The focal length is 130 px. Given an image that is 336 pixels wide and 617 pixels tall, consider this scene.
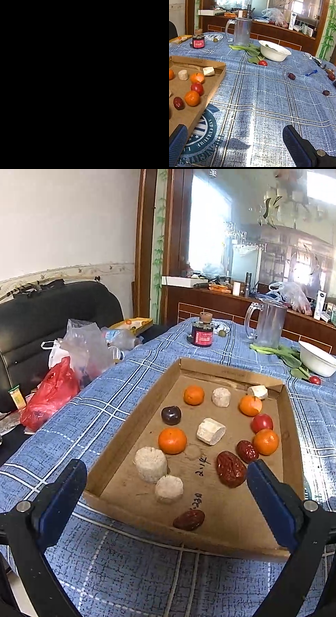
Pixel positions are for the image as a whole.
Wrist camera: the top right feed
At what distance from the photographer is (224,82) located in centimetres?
35.1

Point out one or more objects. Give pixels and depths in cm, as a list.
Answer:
- worktop (278, 113): 29.3 cm
- red fruit (262, 62): 45.6 cm
- white bowl (275, 51): 48.8 cm

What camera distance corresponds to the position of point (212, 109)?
0.262 m

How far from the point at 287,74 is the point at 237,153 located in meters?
0.347

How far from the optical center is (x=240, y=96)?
1.040 ft

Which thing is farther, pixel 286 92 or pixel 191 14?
pixel 191 14

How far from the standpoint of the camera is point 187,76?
325 millimetres

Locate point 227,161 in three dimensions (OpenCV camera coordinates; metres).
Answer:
(-0.036, 0.124, 0.172)

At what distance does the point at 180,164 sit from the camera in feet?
0.481

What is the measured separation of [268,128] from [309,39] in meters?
1.000

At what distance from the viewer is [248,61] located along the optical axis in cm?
48.6

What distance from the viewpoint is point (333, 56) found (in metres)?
1.073

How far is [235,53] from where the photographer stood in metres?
0.531

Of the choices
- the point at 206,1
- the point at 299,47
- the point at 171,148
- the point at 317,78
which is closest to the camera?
the point at 171,148

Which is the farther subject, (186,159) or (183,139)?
(186,159)

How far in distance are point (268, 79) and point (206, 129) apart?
26.2cm

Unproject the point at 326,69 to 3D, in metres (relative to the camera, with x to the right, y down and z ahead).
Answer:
(0.396, -0.074, 0.589)

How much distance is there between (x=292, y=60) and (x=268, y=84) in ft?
0.884
